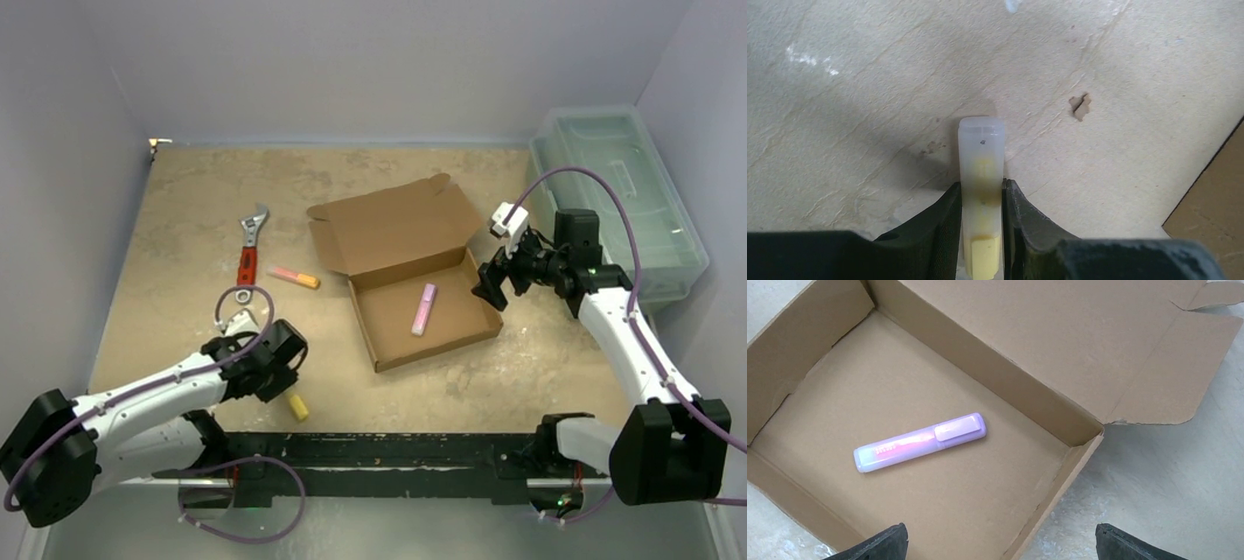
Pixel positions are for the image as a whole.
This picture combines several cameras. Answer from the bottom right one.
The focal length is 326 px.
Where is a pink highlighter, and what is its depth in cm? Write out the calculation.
Location: (920, 441)
Edge pixels: (854, 462), (984, 423)
Apparent size = sqrt((984 - 854)^2 + (462 - 423)^2) = 136 px
True size ≈ 11.8 cm
Distance = focal length * true size / apparent size = 326 * 11.8 / 136 = 28.3 cm
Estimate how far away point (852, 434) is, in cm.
29.9
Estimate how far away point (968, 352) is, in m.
0.286
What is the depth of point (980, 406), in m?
0.311
